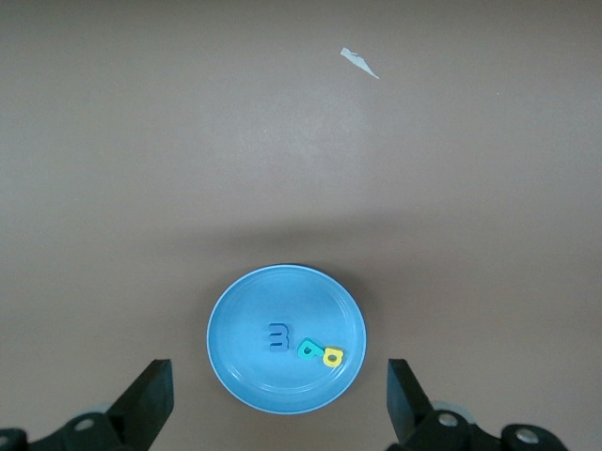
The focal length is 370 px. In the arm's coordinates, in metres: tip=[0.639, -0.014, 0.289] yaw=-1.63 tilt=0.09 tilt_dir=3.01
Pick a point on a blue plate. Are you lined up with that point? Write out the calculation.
Blue plate: at (287, 329)
Going straight down, the gripper lands at: (297, 238)
Error right in the picture ≈ -0.015 m
Error up in the picture ≈ -0.115 m
Picture right, in the arm's axes = (cos(yaw), sin(yaw)) = (cos(-1.63), sin(-1.63)) = (-0.059, -0.998)
Picture up, in the arm's axes = (-sin(yaw), cos(yaw)) = (0.998, -0.059)
Move = error right × picture right + error up × picture up = -0.015 × (-0.059, -0.998) + (-0.115) × (0.998, -0.059) = (-0.114, 0.022) m
New position = tip + move = (0.639, -0.014) + (-0.114, 0.022) = (0.525, 0.008) m
Length of the move = √((-0.114)² + 0.022²) = 0.116 m
Lined up (within 0.02 m)? 0.116 ≥ 0.02, so no
